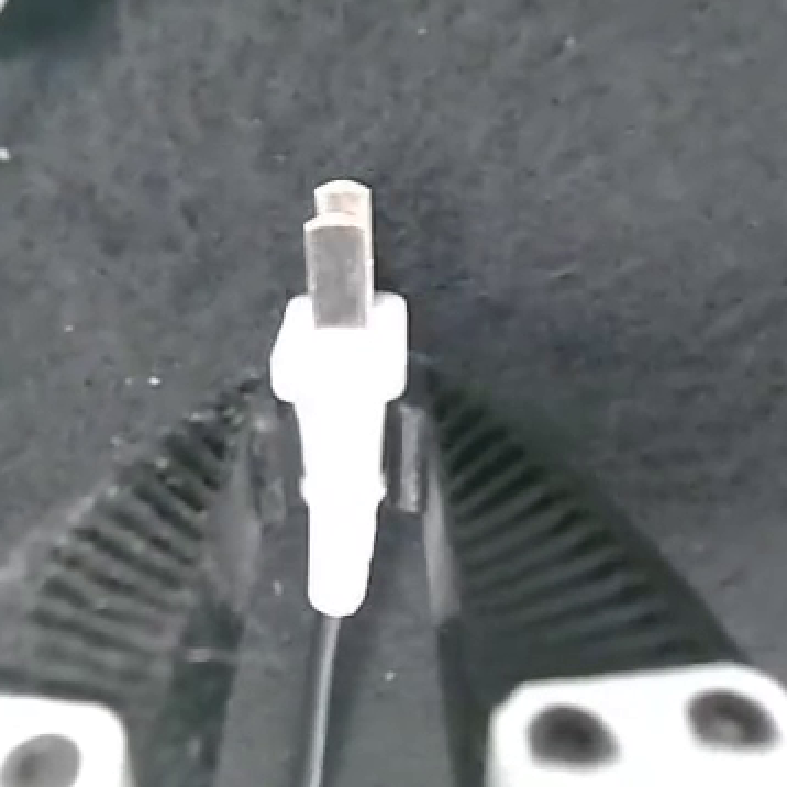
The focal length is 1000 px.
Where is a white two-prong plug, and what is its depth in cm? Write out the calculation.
Pixel: (339, 348)
Endpoints: (272, 386), (384, 407)
Size in pixels = sqrt((384 - 272)^2 + (407 - 386)^2) = 114 px
Actual size: about 1.3 cm
Depth = focal length * actual size / size in pixels = 1000 * 1.3 / 114 = 11.4 cm
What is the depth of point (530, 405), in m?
0.13
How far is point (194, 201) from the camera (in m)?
0.12
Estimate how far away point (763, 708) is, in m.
0.08
